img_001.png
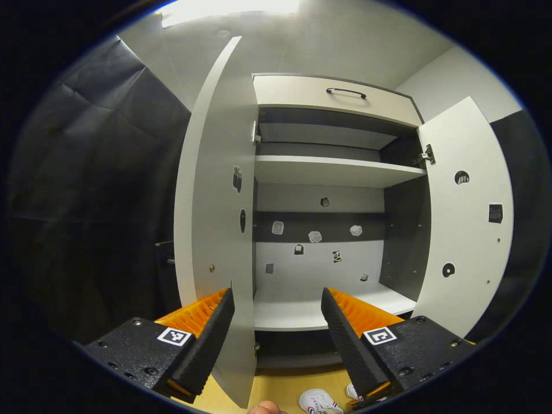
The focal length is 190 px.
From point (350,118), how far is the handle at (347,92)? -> About 10.9 cm, straight-line.
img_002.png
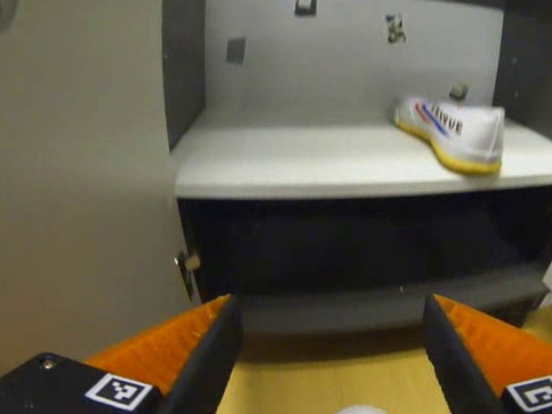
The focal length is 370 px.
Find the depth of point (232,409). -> The depth is 41.7 cm.
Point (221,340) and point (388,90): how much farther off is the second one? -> Close to 36.4 cm.
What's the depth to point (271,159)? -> Estimated at 36.7 cm.
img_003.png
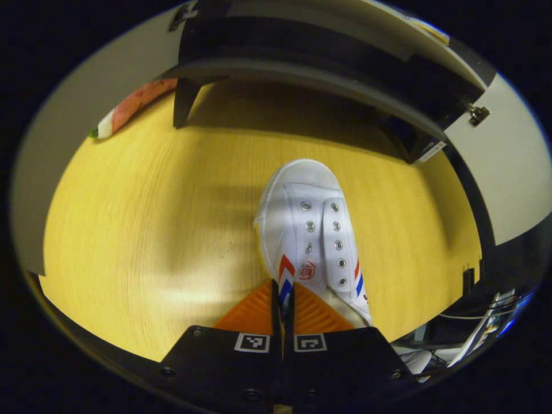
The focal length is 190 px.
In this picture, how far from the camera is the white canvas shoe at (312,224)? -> Roughly 15.8 cm.
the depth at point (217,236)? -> About 19.3 cm.
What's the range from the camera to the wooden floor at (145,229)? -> Maybe 17.7 cm.
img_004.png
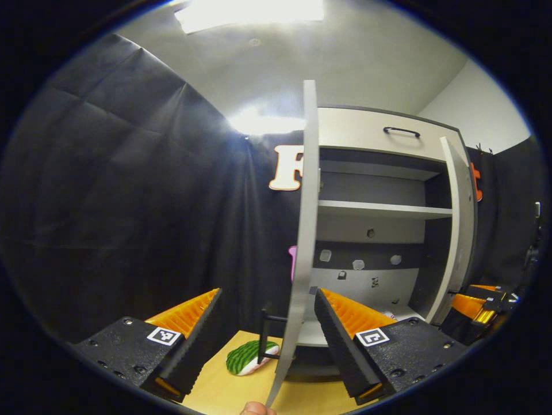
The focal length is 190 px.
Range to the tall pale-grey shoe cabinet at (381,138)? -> Close to 40.0 cm.
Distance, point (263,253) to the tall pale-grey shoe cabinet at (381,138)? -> approx 91.8 cm
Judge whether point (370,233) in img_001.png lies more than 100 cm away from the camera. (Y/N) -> N
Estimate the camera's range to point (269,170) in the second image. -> Roughly 34.5 cm.
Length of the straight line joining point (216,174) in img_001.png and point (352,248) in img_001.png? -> Somewhere around 56.5 cm.
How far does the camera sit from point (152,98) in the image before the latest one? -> 24.8 cm from the camera.
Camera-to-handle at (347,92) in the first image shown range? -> Around 42.5 cm.
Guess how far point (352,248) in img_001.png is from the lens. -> It's about 58.6 cm away.
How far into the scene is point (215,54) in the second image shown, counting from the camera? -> 47.5 cm or so.
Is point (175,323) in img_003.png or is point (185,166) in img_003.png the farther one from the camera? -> Point (185,166) in img_003.png is further away.
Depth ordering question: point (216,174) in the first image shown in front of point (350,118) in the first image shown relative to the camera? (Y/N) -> Y
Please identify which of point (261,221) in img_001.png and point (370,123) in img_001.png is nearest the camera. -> Pretty sure it's point (370,123) in img_001.png.
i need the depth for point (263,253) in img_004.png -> About 106.5 cm.
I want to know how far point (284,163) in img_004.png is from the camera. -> About 107.1 cm.
